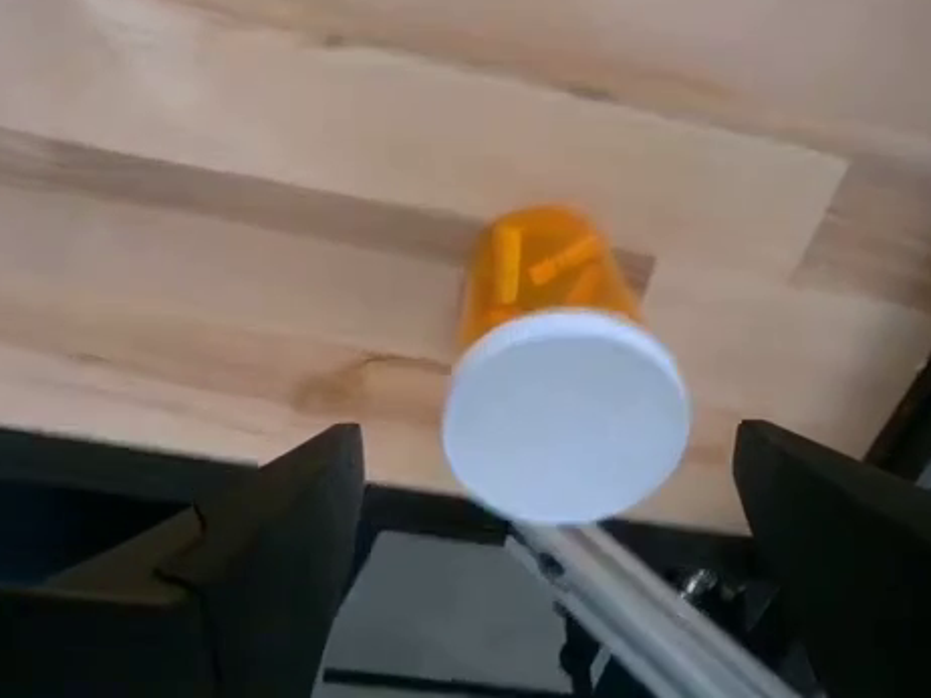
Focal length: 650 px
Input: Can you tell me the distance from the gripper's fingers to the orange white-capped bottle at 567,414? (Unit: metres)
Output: 0.008 metres
